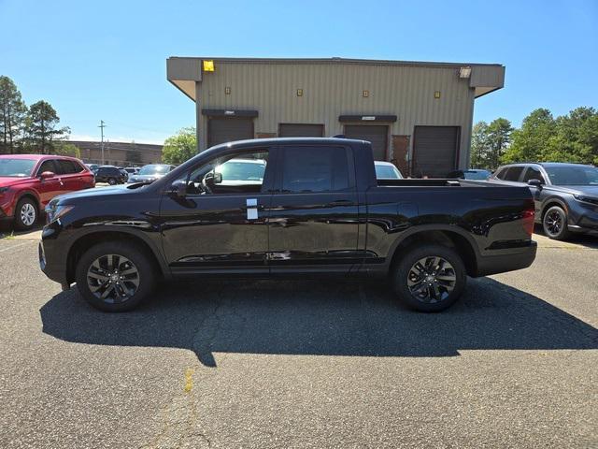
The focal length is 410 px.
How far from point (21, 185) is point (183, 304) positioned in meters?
7.01

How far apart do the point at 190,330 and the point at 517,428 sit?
2.81 metres

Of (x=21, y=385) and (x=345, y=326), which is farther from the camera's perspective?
(x=345, y=326)

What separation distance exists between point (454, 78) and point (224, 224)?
52.8 ft

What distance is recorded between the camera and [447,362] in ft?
11.2

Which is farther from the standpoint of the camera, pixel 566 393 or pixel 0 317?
pixel 0 317

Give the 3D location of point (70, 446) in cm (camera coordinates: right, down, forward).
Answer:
(-131, 127, 236)

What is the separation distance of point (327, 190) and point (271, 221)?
0.68m

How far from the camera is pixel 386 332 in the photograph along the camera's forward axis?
397cm

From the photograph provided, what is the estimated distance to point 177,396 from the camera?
289cm

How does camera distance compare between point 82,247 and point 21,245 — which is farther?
point 21,245

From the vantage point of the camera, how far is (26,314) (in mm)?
4340

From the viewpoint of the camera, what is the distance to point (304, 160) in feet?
14.5

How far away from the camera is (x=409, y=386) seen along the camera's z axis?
3033mm

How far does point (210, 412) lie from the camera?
106 inches

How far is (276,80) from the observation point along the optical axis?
1736 centimetres

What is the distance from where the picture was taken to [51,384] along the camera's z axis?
9.86 ft

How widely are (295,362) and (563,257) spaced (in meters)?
6.21

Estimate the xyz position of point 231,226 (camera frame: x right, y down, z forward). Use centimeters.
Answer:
(-70, 2, 427)

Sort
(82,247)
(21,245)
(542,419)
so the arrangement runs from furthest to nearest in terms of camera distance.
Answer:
(21,245), (82,247), (542,419)

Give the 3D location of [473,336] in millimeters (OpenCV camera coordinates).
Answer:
(1663, 1066, 3936)

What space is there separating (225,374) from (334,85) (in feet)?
52.6

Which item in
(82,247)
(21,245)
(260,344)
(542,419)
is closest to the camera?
(542,419)
